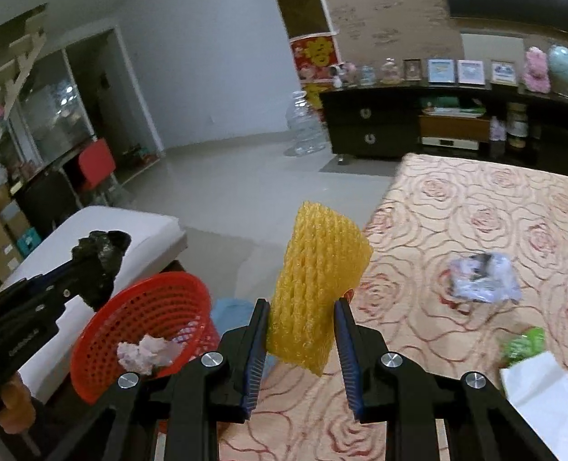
Of the two, the basket at (x=141, y=319) and the green wrapper at (x=523, y=341), the farther is the basket.
The distance from the camera to the rose-patterned tablecloth at (x=510, y=214) is 33.0 cm.
Checking the point at (x=503, y=243) against the point at (x=242, y=359), the one with less depth is the point at (x=242, y=359).
From the look of it, the point at (x=271, y=95) is 205.4 cm from the camera.
The distance between the lens and the point at (x=450, y=265) is 27.4 cm.
